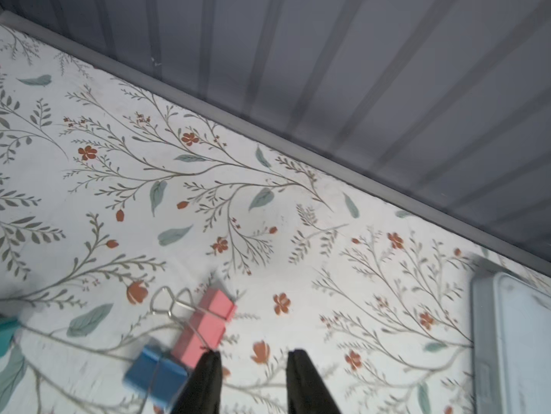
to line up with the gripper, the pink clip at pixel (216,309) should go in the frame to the right.
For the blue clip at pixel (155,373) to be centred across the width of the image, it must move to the right.
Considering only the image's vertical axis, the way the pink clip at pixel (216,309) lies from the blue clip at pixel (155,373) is up.
